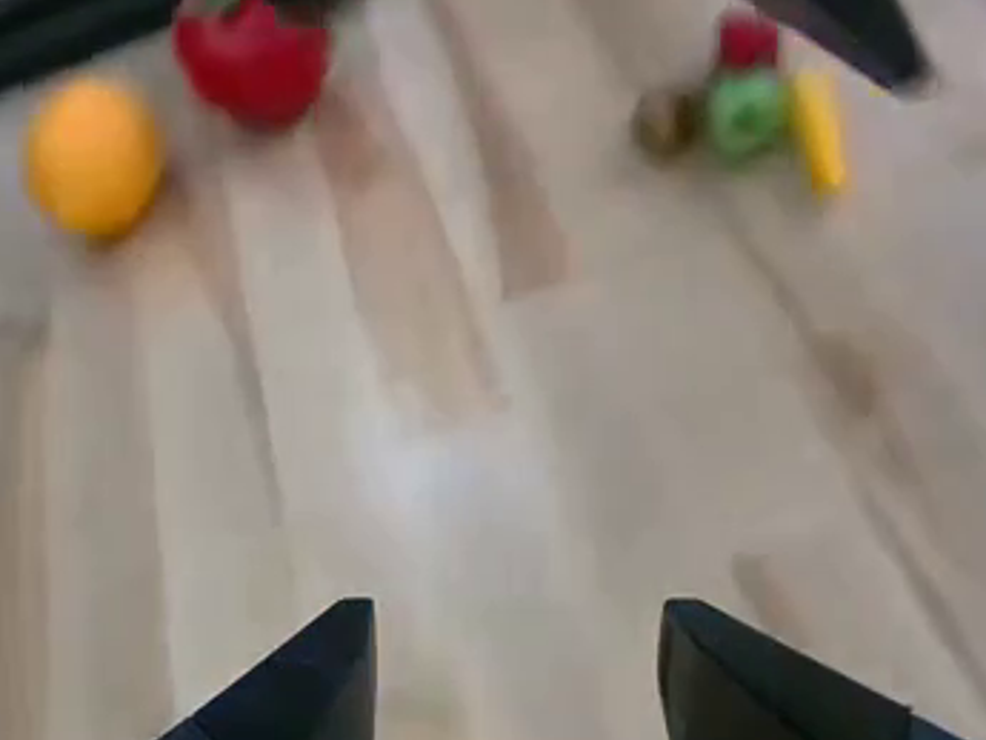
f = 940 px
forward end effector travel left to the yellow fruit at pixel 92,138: 32 cm
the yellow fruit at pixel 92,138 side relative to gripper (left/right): Left
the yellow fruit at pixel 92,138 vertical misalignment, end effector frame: Up by 6 cm
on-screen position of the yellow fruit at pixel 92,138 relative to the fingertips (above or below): Above
